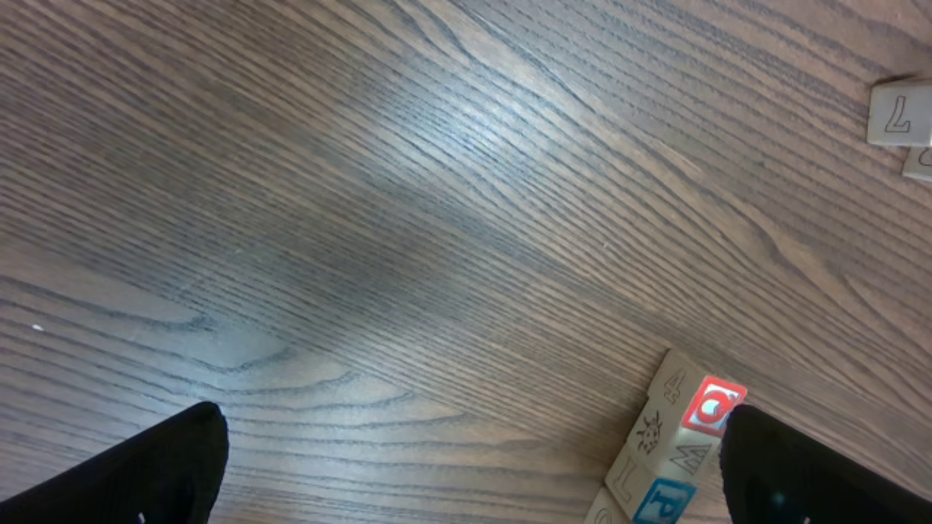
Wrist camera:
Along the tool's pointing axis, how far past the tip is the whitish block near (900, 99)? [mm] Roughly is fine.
170 mm
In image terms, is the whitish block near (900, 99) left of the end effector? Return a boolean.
False
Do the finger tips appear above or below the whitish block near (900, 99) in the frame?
Below
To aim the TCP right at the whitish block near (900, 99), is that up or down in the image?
Up
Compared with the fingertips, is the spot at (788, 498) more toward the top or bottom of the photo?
Bottom
